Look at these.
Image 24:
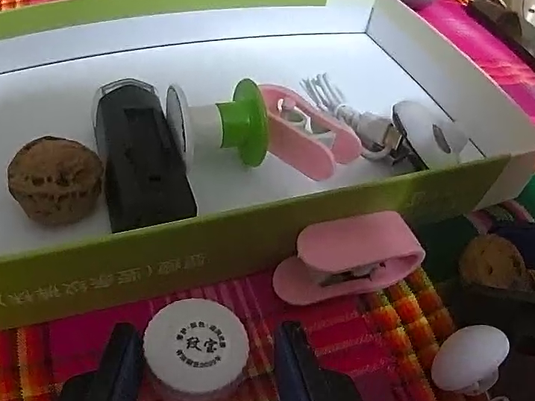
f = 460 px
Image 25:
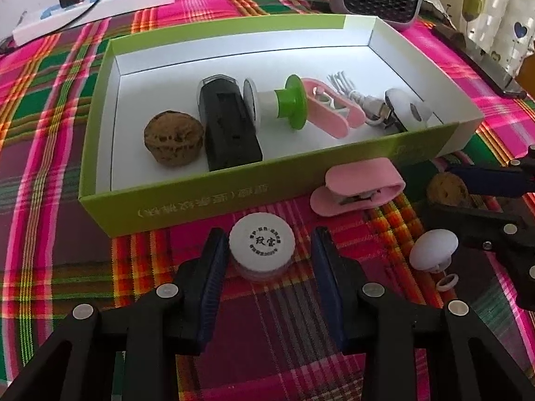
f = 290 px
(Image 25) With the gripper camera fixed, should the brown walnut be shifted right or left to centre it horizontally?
left
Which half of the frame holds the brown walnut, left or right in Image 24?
right
